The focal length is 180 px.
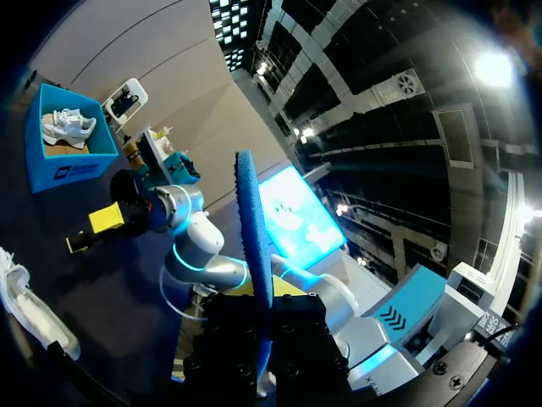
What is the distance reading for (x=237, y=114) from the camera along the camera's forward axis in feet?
7.07

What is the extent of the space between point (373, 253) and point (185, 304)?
25.981ft

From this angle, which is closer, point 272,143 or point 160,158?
point 160,158

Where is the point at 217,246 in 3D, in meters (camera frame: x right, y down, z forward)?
(-0.124, 0.092, 0.407)

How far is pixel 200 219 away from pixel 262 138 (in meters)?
2.01

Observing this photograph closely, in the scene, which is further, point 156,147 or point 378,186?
point 378,186

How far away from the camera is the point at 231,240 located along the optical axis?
2163 mm

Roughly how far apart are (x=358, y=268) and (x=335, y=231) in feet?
6.35

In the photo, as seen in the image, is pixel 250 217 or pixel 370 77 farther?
pixel 370 77

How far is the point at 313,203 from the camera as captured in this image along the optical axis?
1.82 meters

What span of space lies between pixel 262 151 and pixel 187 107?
1.31m

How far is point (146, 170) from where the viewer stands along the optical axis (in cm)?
140.1

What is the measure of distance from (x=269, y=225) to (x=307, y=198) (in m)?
0.49

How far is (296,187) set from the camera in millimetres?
1903

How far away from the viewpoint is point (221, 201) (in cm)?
222.9

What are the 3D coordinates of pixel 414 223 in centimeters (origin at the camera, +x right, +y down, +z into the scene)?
(454.8, 49.1, 425.0)

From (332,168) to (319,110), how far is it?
2341 mm

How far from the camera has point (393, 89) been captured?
2736mm

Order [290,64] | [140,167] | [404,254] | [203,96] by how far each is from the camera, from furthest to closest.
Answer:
[404,254], [290,64], [203,96], [140,167]

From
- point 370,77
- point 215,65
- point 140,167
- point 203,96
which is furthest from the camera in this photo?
point 370,77

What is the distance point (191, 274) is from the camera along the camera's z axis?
1.280 feet

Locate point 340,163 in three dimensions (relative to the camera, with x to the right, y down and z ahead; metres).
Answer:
(2.689, -1.675, 6.239)

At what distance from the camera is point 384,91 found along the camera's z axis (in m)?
2.98
